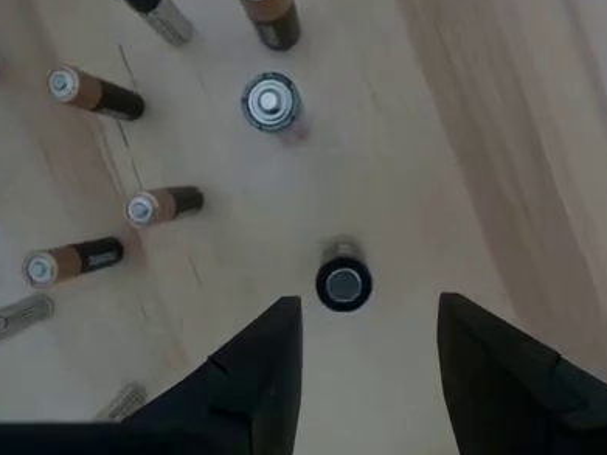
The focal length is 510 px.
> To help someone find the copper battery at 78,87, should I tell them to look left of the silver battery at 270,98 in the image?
yes
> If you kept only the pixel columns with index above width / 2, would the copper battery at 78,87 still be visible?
no
